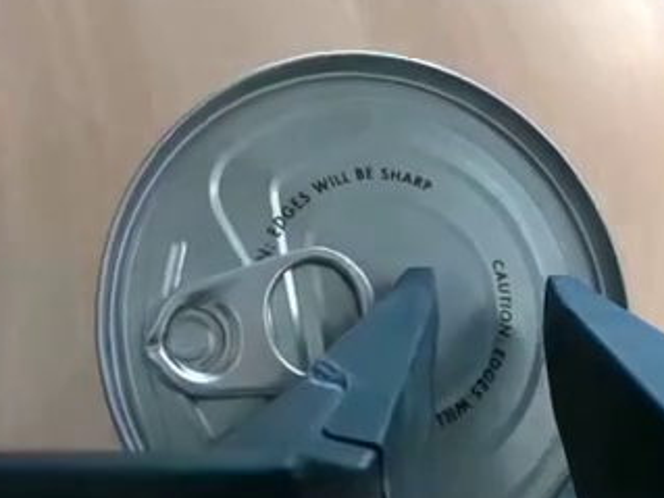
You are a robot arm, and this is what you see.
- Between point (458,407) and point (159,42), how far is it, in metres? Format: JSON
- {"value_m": 0.202}
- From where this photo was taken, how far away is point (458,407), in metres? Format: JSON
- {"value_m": 0.109}
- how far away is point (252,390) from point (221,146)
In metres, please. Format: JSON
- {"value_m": 0.041}
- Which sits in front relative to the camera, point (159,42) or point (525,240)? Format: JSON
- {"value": "point (525,240)"}
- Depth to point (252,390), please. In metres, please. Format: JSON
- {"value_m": 0.108}
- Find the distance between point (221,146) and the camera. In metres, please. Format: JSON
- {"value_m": 0.119}
